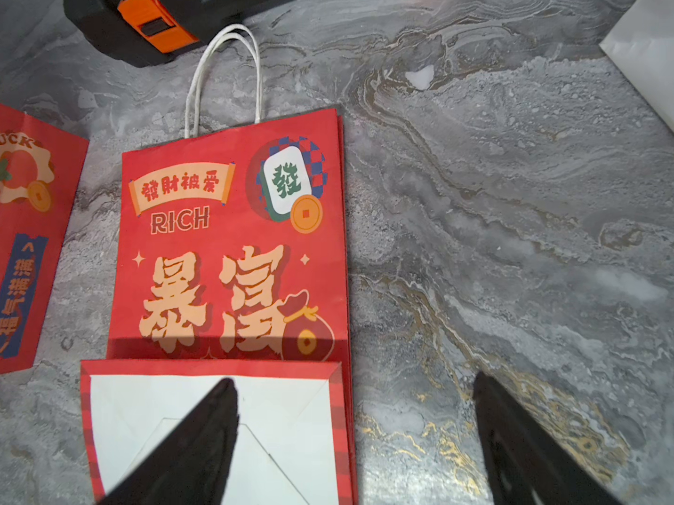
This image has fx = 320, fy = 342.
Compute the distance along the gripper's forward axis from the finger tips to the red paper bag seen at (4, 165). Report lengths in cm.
19.1
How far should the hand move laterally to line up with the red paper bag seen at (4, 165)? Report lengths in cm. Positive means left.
30.2
